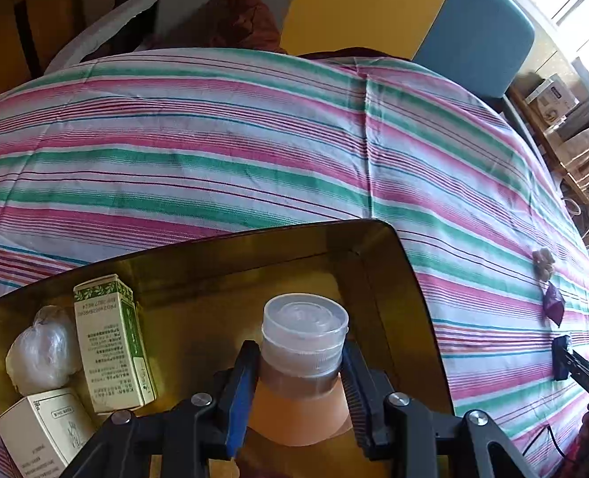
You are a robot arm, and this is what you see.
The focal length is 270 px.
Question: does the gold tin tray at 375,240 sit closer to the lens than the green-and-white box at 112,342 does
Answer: no

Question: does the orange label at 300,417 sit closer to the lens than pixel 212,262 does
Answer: yes

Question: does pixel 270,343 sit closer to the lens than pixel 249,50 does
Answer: yes

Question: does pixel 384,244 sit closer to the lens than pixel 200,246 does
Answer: no

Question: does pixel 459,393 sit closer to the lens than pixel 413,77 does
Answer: yes

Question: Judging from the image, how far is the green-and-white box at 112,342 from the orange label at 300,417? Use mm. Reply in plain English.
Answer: Straight-line distance, the green-and-white box at 112,342 to the orange label at 300,417: 100 millimetres.

